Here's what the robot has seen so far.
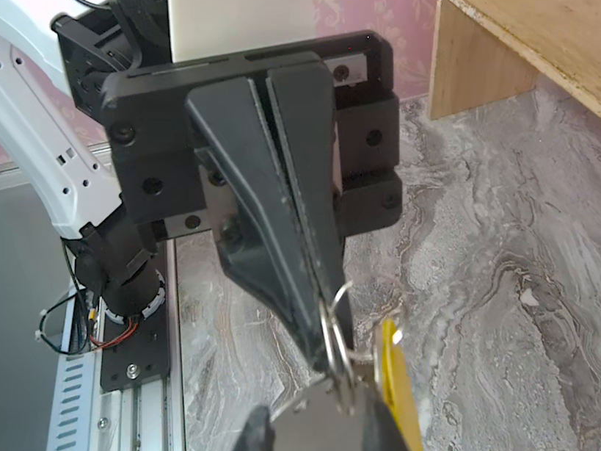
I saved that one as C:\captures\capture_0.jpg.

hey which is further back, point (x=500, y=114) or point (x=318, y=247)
Point (x=500, y=114).
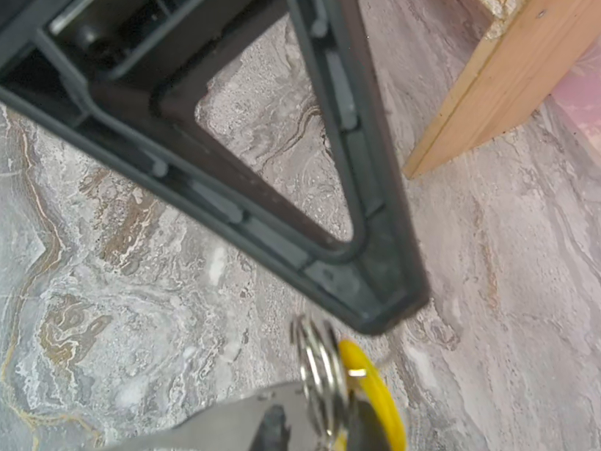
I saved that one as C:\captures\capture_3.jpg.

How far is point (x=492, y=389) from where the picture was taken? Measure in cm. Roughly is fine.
45cm.
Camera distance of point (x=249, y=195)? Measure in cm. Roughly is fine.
9cm.
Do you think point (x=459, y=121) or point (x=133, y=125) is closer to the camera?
Point (x=133, y=125).
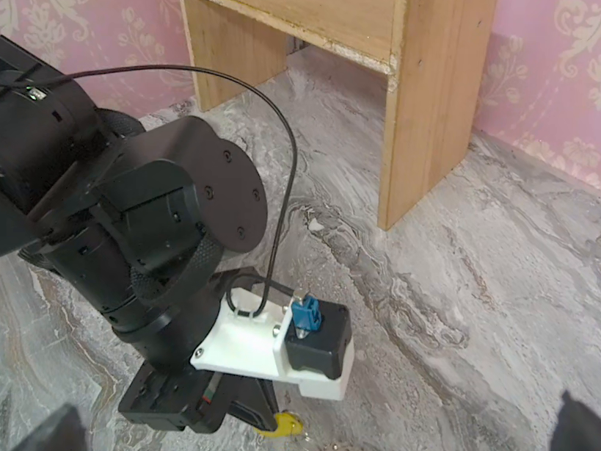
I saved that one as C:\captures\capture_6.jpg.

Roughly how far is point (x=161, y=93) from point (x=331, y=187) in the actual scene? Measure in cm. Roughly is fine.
41cm.
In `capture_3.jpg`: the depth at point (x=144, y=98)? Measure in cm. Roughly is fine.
9cm.
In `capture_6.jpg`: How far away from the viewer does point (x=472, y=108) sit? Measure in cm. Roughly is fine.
66cm.
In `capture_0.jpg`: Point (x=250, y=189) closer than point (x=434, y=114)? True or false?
True.
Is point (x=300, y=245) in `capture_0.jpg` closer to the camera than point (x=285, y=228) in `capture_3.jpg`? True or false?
False.
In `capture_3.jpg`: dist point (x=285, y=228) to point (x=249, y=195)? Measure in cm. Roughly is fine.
1cm.
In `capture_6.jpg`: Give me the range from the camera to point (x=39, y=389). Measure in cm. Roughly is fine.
51cm.
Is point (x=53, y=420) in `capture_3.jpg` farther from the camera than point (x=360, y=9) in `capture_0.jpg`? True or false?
False.
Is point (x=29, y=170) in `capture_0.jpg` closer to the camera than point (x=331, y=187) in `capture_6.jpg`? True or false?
True.
